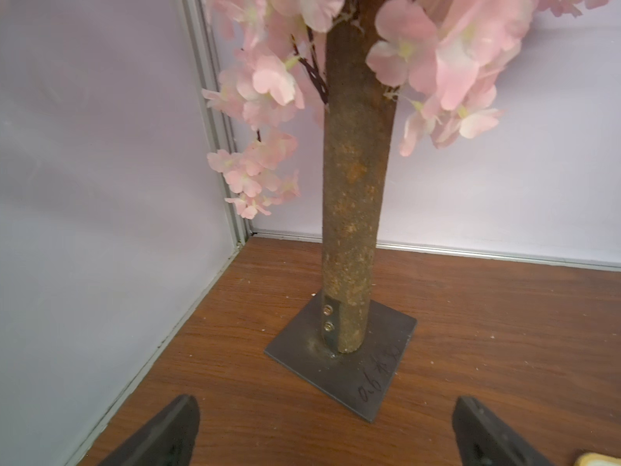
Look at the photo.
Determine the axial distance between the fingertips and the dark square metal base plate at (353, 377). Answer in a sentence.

For the fingertips to be even with the dark square metal base plate at (353, 377), the arm must advance 123 millimeters.

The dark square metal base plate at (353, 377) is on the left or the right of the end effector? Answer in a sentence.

To reach the dark square metal base plate at (353, 377), the hand has to go right.

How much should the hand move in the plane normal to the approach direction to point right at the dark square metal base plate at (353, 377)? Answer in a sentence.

To center the dark square metal base plate at (353, 377) on the tool axis, the gripper moves 32 millimeters right and 150 millimeters down.

